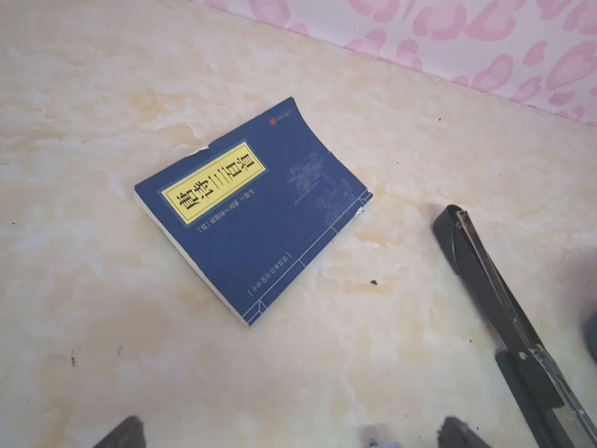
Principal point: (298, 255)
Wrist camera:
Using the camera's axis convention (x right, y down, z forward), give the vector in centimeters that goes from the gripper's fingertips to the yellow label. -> (-6.4, -10.8, 16.1)
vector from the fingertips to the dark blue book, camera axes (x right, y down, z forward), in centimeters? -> (-3.0, -9.4, 17.2)
